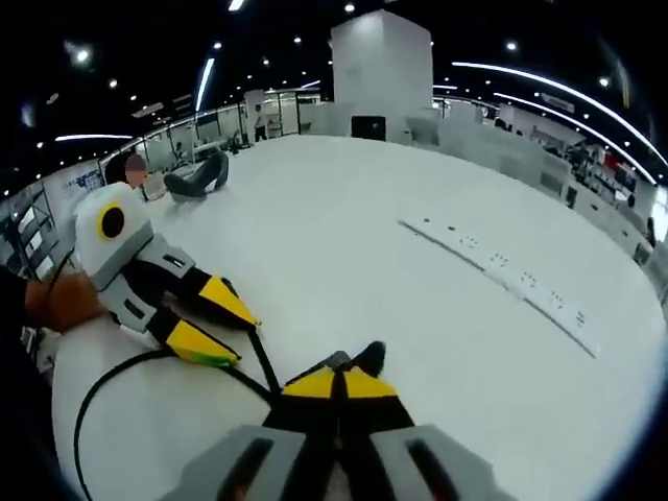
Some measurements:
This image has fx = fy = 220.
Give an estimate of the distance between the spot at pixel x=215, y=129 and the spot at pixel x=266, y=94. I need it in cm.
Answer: The distance is about 165.7 cm.
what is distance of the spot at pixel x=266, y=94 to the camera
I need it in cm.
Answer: The depth is 434.5 cm.
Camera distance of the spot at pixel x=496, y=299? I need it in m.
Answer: Maybe 0.155 m.
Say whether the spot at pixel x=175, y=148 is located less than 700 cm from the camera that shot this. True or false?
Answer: true
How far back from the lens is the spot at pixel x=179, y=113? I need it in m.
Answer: Looks like 3.601 m.
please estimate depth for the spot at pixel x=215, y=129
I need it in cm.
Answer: Estimated at 424.7 cm.
